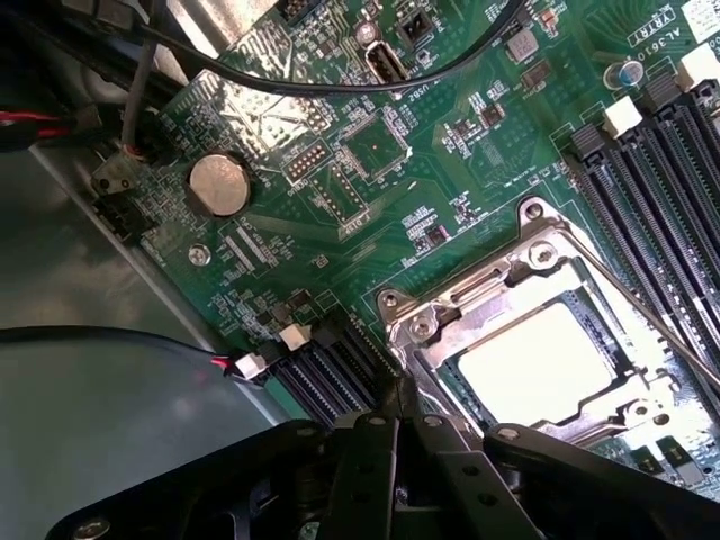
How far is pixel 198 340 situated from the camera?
162 mm

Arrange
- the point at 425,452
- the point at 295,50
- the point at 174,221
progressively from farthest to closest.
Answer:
the point at 174,221, the point at 295,50, the point at 425,452

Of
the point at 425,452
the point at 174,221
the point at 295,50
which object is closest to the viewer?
the point at 425,452

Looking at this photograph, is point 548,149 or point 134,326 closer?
point 548,149

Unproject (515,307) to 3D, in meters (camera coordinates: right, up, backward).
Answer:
(0.052, -0.011, -0.146)

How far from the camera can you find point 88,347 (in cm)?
14.2

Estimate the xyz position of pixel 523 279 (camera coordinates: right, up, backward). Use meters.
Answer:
(0.053, -0.001, -0.143)

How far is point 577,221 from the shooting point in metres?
0.14

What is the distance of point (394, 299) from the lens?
0.16 meters

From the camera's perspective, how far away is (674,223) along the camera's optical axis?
139 millimetres

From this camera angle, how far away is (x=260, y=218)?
152mm

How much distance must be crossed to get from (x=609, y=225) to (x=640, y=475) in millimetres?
78

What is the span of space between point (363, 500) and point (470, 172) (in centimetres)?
10.1

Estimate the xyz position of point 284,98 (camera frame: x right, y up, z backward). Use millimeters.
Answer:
(-24, 56, -139)

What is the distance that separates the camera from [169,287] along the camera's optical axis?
0.532ft

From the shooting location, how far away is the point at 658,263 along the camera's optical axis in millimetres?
143

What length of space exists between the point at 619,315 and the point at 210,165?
0.473ft

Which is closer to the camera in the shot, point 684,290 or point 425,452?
point 425,452

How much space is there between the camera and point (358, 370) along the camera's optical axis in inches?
6.53

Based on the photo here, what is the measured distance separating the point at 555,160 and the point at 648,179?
0.03 metres

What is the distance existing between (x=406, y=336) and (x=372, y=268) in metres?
0.03

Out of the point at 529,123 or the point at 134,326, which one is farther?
the point at 134,326
